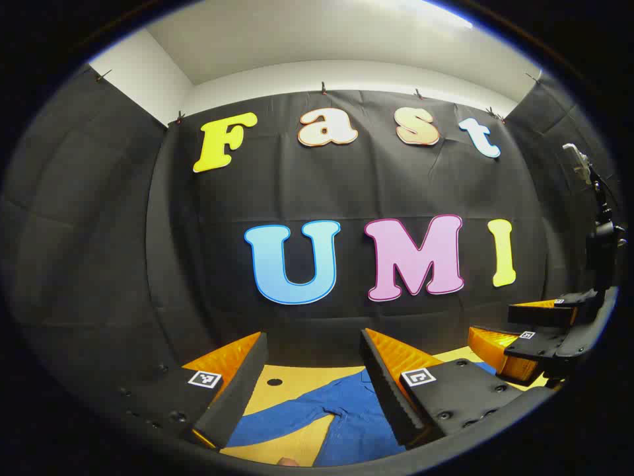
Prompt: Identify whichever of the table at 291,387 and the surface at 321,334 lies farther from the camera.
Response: surface at 321,334

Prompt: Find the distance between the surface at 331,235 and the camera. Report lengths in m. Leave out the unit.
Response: 0.708

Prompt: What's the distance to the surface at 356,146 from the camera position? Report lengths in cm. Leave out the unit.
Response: 73.9

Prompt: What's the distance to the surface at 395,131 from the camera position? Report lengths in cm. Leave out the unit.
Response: 72.7

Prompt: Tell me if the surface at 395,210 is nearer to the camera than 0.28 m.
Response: no

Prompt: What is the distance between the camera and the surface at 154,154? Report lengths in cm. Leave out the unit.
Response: 71.2

